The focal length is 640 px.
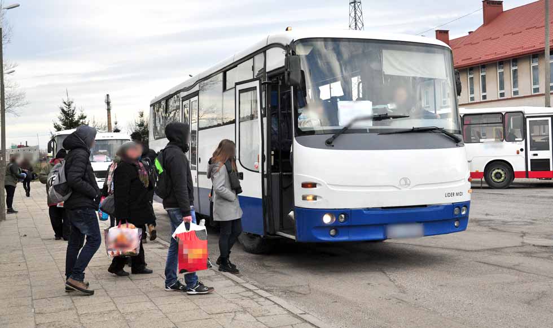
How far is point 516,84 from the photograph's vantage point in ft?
141

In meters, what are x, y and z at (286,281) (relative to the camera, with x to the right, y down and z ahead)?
(0.13, 1.45, 7.88)

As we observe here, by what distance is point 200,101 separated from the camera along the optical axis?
1254cm

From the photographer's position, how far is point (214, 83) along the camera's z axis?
11641 mm

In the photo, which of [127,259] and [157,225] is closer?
[127,259]

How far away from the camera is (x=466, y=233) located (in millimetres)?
11766

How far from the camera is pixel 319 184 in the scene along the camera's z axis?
308 inches

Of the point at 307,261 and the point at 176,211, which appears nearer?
the point at 176,211

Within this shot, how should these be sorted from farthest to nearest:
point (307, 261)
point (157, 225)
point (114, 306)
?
point (157, 225) > point (307, 261) > point (114, 306)

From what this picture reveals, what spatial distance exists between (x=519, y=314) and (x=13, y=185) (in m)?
16.6

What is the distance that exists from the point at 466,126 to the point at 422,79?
17.3 metres

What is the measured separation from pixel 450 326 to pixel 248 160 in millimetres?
4555

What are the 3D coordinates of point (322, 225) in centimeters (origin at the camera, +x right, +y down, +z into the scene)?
(57, 76, 782)

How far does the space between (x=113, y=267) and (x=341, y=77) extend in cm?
377

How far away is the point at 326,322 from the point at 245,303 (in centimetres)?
89

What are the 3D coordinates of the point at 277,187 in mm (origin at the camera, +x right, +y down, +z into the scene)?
(12, 324, 8797)

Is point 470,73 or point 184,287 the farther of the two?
point 470,73

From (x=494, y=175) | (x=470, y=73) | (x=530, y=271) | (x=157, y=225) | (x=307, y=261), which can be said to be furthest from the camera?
(x=470, y=73)

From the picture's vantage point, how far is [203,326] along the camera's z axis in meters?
5.45

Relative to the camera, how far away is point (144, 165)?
8141 millimetres

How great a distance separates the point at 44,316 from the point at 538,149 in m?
21.6

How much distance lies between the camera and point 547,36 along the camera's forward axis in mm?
29766

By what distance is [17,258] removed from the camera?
9.90 metres
